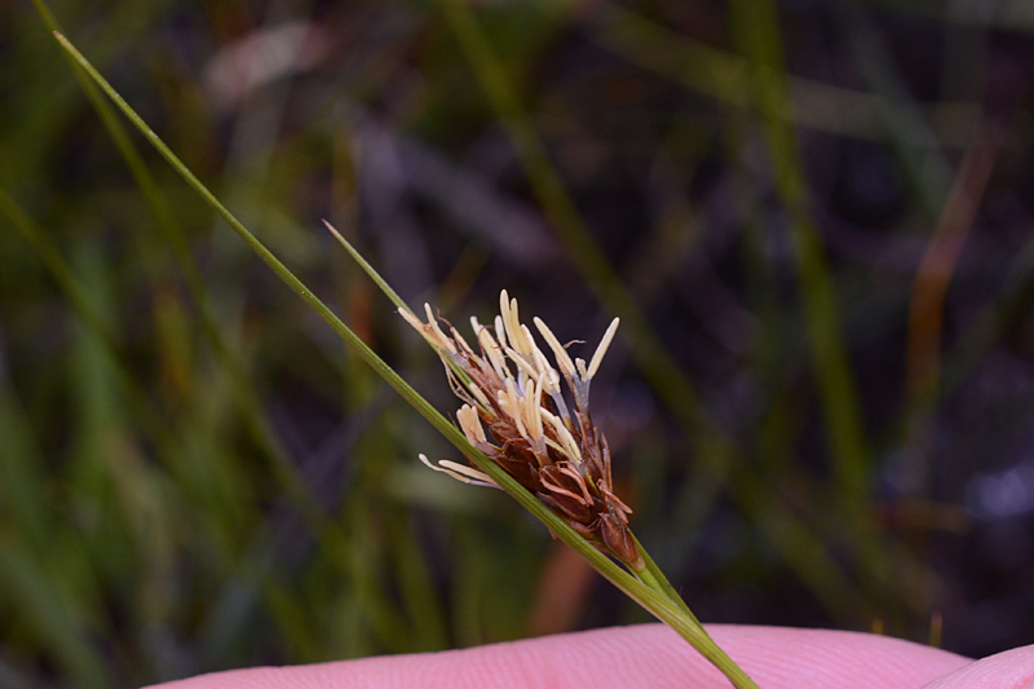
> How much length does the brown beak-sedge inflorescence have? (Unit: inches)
0.5 in
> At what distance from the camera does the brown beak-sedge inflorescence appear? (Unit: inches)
1.4 in
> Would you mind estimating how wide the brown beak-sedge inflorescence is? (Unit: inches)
0.3 in
